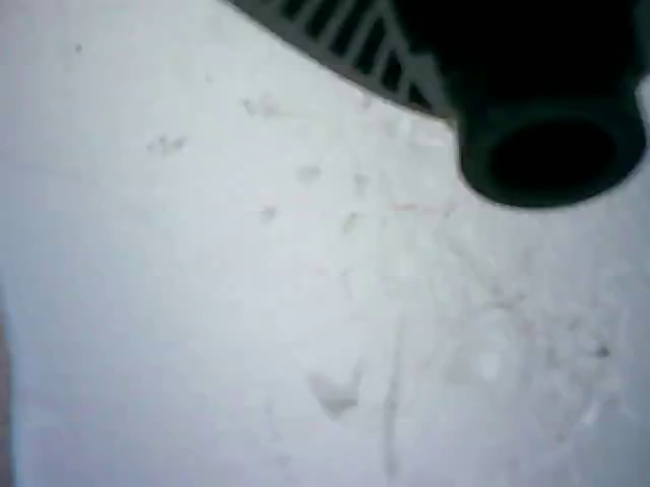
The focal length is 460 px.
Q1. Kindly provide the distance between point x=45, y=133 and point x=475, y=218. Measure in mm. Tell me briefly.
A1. The segment joining point x=45, y=133 and point x=475, y=218 has a length of 201 millimetres.

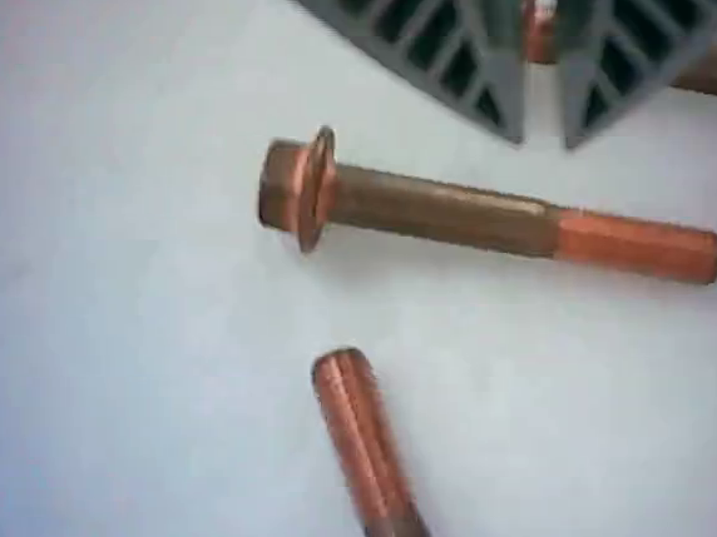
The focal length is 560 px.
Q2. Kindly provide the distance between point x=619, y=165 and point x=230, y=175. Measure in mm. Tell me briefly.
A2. The segment joining point x=619, y=165 and point x=230, y=175 has a length of 134 millimetres.

